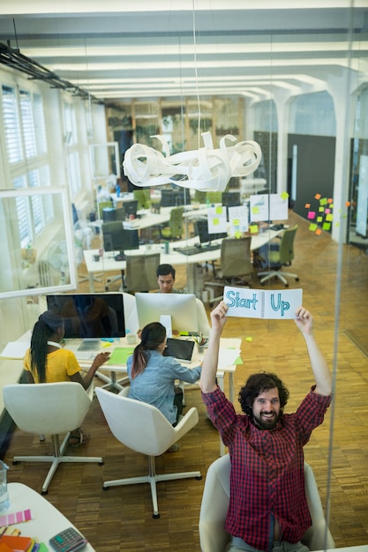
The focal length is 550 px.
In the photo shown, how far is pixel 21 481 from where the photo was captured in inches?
152

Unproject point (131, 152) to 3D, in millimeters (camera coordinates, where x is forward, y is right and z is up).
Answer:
(3537, -343, 798)

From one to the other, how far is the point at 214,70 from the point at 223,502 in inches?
188

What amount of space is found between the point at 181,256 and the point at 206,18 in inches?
103

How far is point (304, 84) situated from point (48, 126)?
284 centimetres

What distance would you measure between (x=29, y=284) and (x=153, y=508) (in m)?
2.61

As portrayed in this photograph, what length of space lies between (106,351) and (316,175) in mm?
3451

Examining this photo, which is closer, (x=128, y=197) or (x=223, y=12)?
(x=223, y=12)

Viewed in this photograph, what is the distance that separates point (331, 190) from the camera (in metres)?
6.35

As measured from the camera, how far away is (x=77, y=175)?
20.1 ft

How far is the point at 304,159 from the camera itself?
6324 mm

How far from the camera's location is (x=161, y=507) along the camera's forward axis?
3504 millimetres

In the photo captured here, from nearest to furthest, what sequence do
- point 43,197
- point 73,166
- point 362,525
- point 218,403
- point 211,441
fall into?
point 218,403 → point 362,525 → point 211,441 → point 43,197 → point 73,166

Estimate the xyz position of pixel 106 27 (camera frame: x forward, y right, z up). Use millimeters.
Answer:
(5453, -776, 2482)

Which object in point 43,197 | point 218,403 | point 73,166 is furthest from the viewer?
point 73,166

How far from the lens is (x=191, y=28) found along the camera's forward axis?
5586 millimetres

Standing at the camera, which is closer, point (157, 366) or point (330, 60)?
point (157, 366)

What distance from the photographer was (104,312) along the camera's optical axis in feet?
13.7

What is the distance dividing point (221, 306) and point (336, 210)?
4.24 m

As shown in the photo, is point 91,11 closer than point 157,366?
No

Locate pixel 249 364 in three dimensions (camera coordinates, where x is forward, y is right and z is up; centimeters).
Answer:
(553, 66, -90)

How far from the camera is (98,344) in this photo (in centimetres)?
434

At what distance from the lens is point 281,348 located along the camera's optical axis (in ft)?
19.2
